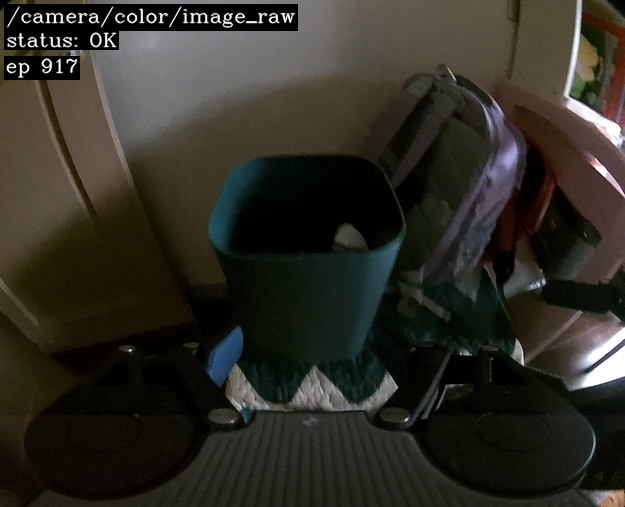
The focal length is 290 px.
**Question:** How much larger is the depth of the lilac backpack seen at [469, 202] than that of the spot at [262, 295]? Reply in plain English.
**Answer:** From the camera, the lilac backpack seen at [469, 202] is more distant than the spot at [262, 295] by 94 mm.

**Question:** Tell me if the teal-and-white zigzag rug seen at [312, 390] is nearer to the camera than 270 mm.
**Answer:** No.

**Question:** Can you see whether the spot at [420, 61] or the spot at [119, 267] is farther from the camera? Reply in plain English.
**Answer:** Comparing the spot at [420, 61] with the spot at [119, 267], the object at greater depth is the spot at [119, 267].

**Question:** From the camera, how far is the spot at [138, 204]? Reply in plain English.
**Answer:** The estimated depth of the spot at [138, 204] from the camera is 618 mm.

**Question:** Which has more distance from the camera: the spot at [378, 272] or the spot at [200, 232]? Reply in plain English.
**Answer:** Of the spot at [200, 232] and the spot at [378, 272], the one farther from the camera is the spot at [200, 232].

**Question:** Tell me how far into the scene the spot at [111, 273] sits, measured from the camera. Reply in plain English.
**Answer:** The spot at [111, 273] appears at a camera distance of 716 mm.

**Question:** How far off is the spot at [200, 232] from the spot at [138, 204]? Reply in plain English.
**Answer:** The Euclidean distance from the spot at [138, 204] to the spot at [200, 232] measures 231 mm.

